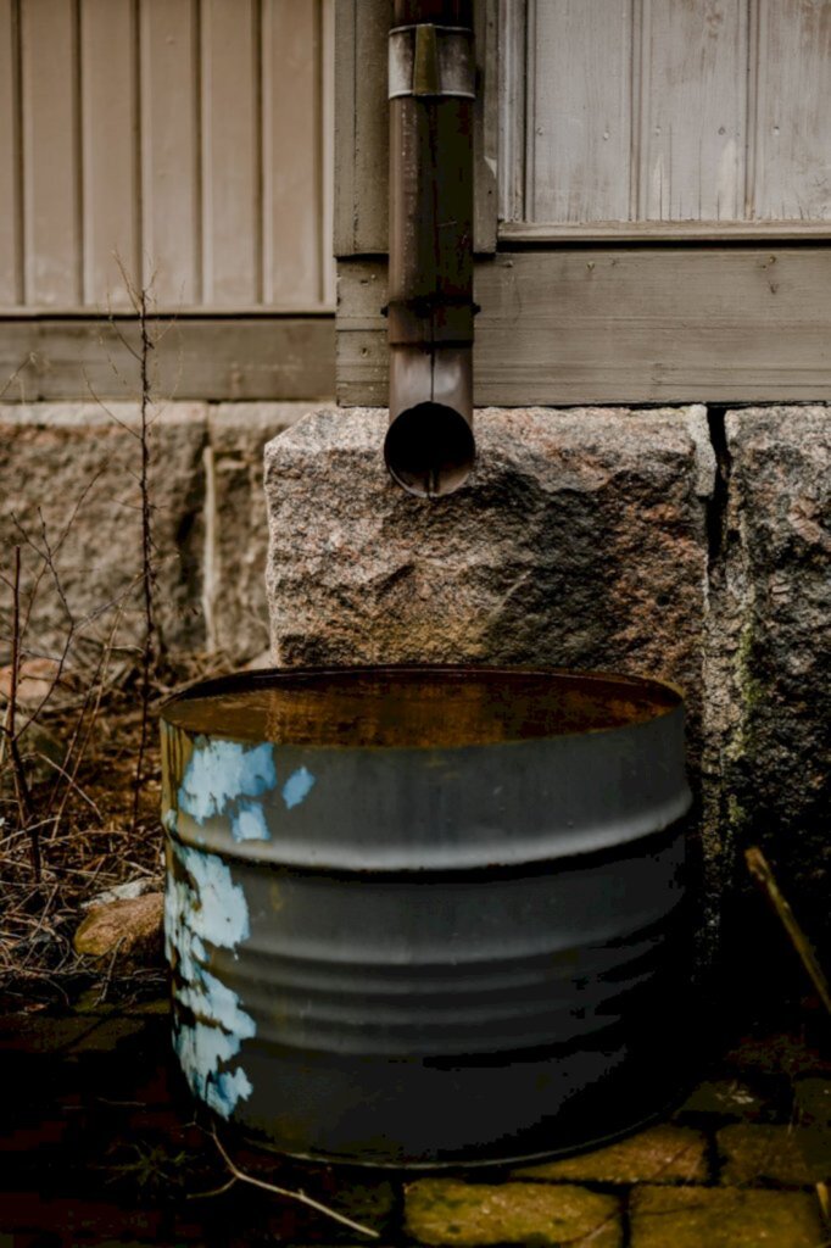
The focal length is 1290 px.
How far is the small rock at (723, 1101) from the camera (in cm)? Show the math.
Edges: (690, 1096), (765, 1104)
Real size ≈ 14.5 cm
Size in the image = sqrt((765 - 690)^2 + (1104 - 1096)^2) = 75 px
Depth = focal length * real size / size in the image = 1290 * 14.5 / 75 = 249.4 cm
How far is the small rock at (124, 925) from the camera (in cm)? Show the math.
Edges: (73, 937), (163, 923)
Real size ≈ 22.4 cm
Size in the image = sqrt((163 - 73)^2 + (937 - 923)^2) = 91 px
Depth = focal length * real size / size in the image = 1290 * 22.4 / 91 = 317.5 cm
